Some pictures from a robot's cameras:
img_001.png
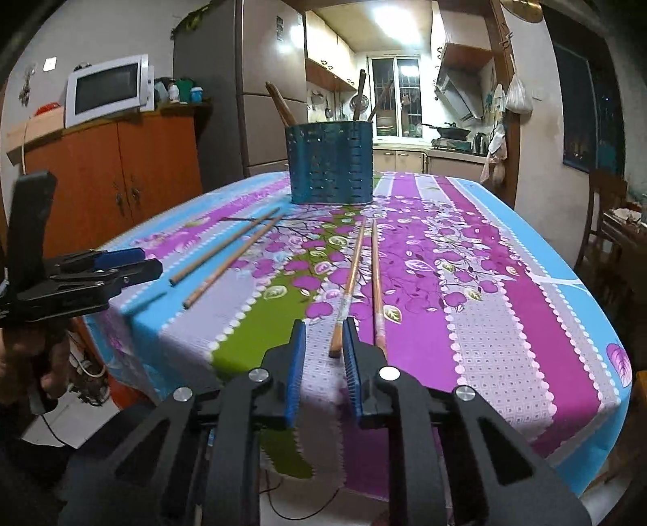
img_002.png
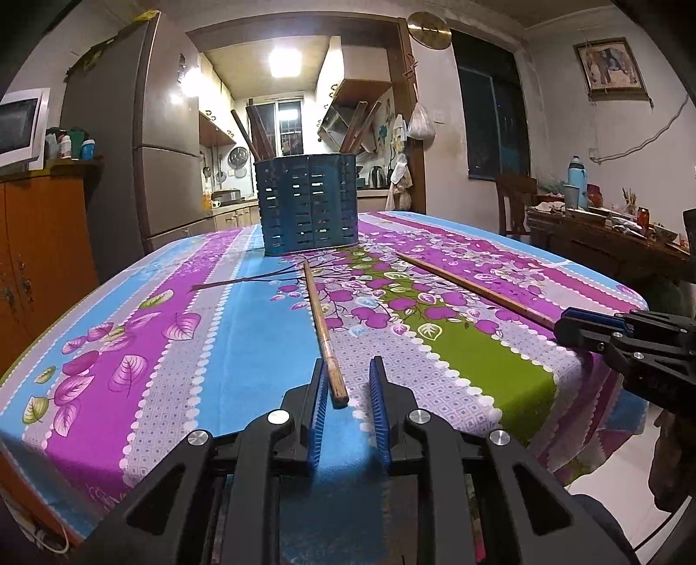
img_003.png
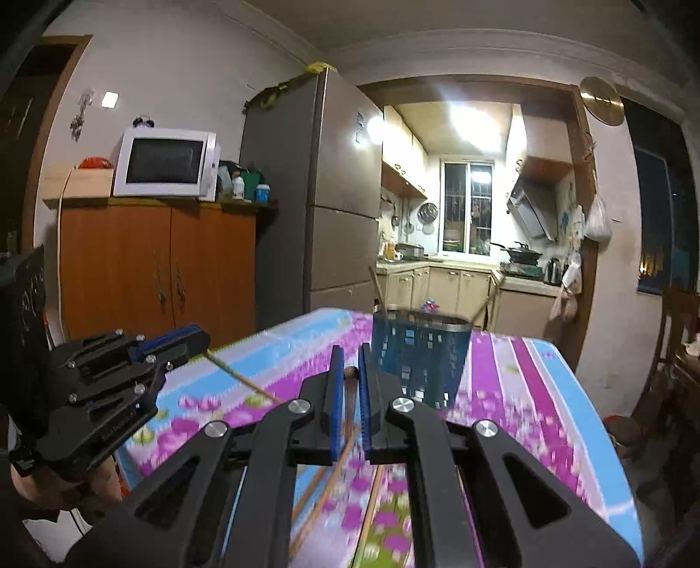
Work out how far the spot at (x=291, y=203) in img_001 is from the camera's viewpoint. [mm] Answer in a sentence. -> The spot at (x=291, y=203) in img_001 has a depth from the camera of 437 mm.
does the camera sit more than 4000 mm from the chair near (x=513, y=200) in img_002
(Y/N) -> N
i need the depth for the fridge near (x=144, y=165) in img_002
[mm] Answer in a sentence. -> By my estimate, the fridge near (x=144, y=165) in img_002 is 659 mm from the camera.
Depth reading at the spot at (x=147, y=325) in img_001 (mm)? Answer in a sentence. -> The distance from the camera to the spot at (x=147, y=325) in img_001 is 158 mm.
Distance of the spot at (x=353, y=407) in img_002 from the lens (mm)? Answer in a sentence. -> The camera is separated from the spot at (x=353, y=407) in img_002 by 113 mm.
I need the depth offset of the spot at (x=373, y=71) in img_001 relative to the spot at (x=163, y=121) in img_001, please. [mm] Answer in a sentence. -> Relative to the camera, the spot at (x=373, y=71) in img_001 is deeper than the spot at (x=163, y=121) in img_001 by 2053 mm.
